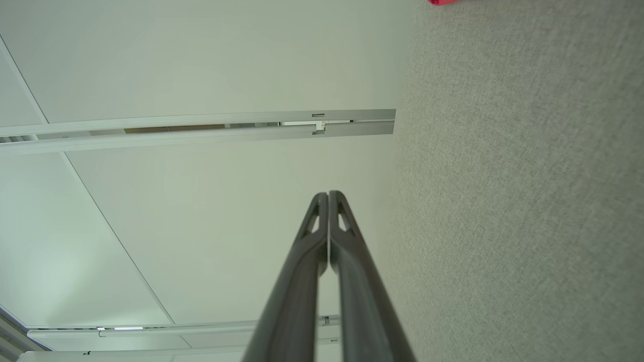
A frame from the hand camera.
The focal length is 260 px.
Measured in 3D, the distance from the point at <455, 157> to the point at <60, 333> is 78 in.
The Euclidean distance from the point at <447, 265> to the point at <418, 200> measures 3 in.
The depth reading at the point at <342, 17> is 23 in.
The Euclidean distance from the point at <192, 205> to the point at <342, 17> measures 29 in.
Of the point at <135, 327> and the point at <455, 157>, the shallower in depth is the point at <455, 157>.
